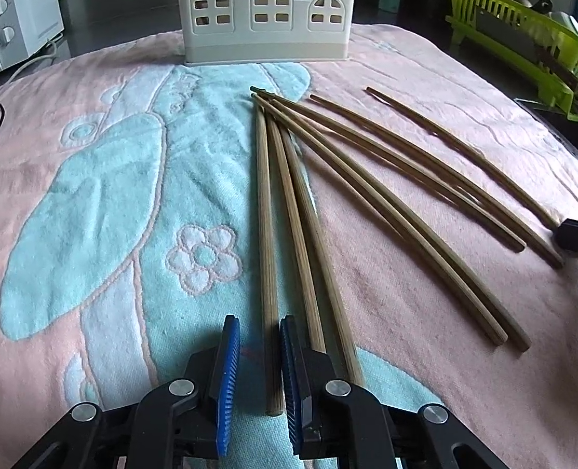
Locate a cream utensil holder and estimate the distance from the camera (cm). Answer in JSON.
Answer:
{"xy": [266, 9], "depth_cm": 27.5}

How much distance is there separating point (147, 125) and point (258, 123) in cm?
8.8

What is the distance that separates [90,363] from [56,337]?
0.077 feet

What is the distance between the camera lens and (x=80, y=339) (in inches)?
4.51

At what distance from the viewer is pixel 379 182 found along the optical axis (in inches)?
7.34

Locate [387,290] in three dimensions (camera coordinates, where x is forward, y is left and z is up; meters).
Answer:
(0.145, -0.047, -0.026)

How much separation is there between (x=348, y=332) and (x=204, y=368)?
2.56 inches

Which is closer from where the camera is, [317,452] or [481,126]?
[317,452]

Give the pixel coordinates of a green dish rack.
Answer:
(533, 40)

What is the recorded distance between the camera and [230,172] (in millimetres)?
188

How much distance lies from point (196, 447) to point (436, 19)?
1124mm

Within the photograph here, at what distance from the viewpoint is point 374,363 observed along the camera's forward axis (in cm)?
12.2

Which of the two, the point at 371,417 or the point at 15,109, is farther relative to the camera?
the point at 15,109

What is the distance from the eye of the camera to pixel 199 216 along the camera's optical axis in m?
0.166

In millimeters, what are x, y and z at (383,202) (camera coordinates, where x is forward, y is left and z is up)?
(174, -53, 18)

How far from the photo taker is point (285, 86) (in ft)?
0.908

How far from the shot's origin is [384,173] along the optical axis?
20.1 centimetres

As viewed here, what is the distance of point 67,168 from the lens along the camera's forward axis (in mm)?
187

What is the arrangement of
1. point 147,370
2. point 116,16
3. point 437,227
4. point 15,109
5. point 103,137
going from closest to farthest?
1. point 147,370
2. point 437,227
3. point 103,137
4. point 15,109
5. point 116,16
